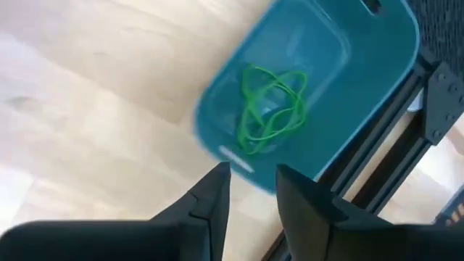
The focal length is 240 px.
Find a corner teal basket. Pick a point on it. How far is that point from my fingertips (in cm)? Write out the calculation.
Where the fingertips would meet: at (256, 171), depth ≈ 10.9 cm
Corner teal basket: at (322, 38), depth ≈ 20.2 cm
Ahead = object depth - fingertip depth = 20.2 - 10.9 = 9.3 cm
Right of the fingertips ≈ 6.6 cm
Down from the fingertips ≈ -9.8 cm
Total distance = √(ahead² + right² + down²) = √(9.3² + 6.6² + (-9.8)²) = 15.0 cm
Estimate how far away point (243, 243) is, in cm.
24.8
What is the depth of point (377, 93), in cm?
17.3
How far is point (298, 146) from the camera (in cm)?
20.2
